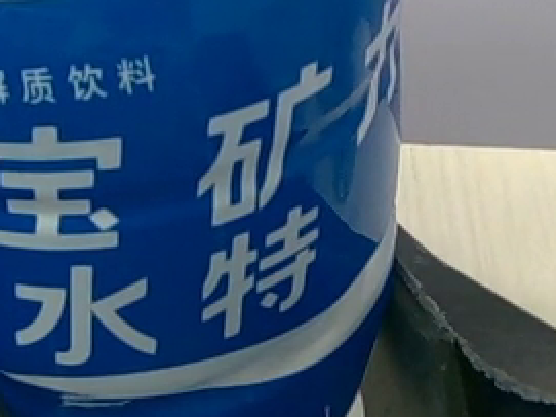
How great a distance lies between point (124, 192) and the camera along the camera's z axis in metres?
0.069

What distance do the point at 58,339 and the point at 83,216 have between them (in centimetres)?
1.6

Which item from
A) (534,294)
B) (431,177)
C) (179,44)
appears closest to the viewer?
(179,44)

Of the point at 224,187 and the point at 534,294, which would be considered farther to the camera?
the point at 534,294

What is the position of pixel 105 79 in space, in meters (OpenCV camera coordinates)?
(-0.014, -0.010, 0.063)

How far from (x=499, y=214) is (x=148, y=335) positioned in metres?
0.213

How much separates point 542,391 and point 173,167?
0.034 m

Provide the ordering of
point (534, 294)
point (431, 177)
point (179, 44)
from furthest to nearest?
point (431, 177)
point (534, 294)
point (179, 44)

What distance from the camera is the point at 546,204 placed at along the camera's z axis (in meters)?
0.278

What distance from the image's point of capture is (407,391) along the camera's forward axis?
0.329 ft

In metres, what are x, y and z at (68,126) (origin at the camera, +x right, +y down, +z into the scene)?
(-0.017, -0.007, 0.065)

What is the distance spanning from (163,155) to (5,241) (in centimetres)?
1.7

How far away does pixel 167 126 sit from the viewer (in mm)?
66

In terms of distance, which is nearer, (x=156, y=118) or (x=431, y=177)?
(x=156, y=118)

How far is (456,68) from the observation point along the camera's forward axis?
32.8 cm

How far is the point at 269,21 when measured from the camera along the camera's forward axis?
0.065m

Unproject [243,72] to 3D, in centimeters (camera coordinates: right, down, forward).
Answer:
(-0.3, -1.1, 6.6)

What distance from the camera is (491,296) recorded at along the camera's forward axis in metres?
0.099

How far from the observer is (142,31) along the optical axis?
61 millimetres

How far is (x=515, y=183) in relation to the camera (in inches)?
11.15

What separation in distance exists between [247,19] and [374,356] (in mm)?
68

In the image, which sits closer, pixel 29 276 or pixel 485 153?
pixel 29 276
